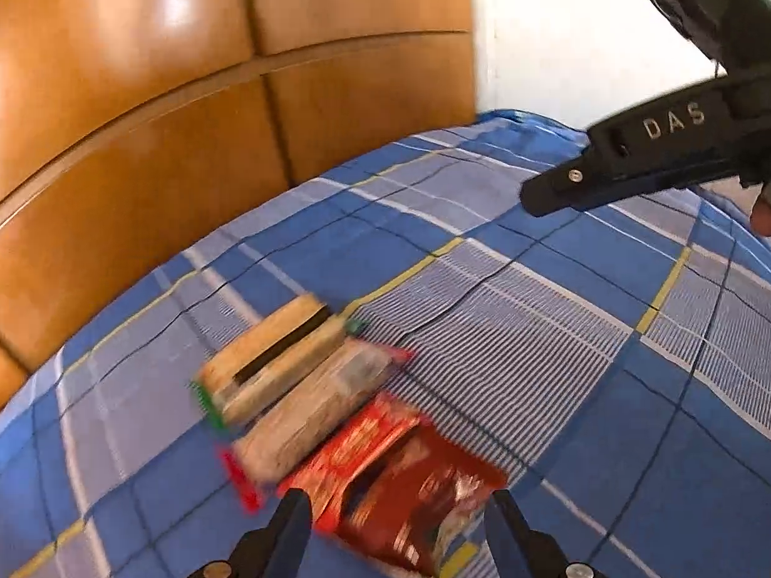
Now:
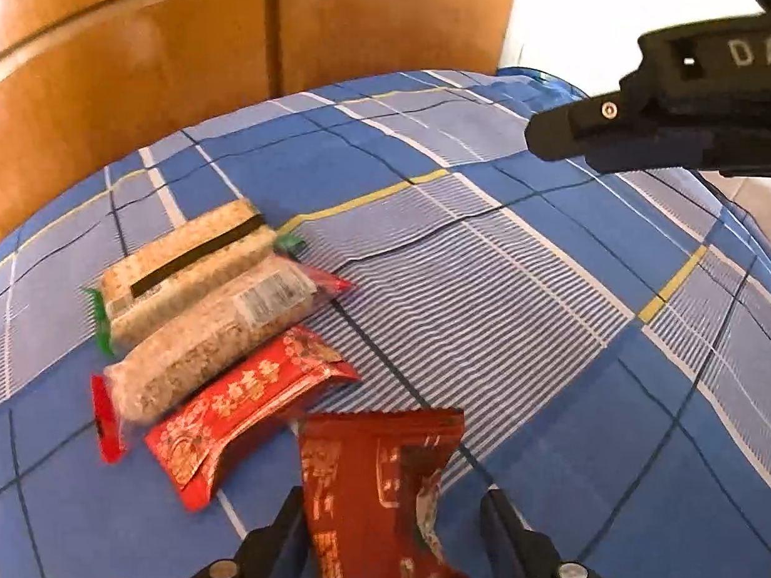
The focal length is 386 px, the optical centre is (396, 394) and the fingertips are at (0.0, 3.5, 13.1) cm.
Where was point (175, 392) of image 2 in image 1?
[298, 453]
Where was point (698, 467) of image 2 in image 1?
[703, 439]
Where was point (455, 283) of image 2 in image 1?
[488, 336]
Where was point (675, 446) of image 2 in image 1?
[680, 427]
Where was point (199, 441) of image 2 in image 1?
[325, 485]
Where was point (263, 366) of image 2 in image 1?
[365, 424]
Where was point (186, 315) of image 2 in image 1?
[296, 394]
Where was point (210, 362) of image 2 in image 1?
[321, 427]
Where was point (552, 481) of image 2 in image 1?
[585, 470]
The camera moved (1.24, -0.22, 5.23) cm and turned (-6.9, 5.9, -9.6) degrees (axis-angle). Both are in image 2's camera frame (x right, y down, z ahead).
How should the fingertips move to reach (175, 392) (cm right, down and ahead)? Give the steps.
Same point in image 1: (298, 453)
Lens distortion: too large to triangulate
Depth by eye: about 12.0 cm
Right of the camera: about -7.8 cm
Down from the camera: about -0.1 cm
From the fingertips = (right, down, depth) - fingertips = (-7.8, -0.1, 12.0) - (0.0, 3.5, 13.1) = (-7.8, -3.6, -1.1) cm
Is that point where the fingertips would close? no
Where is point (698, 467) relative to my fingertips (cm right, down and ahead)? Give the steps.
Same point in image 1: (703, 439)
Lens distortion: too large to triangulate
Depth by eye: about 13.6 cm
Right of the camera: about 14.0 cm
Down from the camera: about 3.4 cm
From the fingertips = (right, down, depth) - fingertips = (14.0, 3.4, 13.6) - (0.0, 3.5, 13.1) = (14.0, -0.1, 0.5) cm
Is that point where the fingertips would close? no
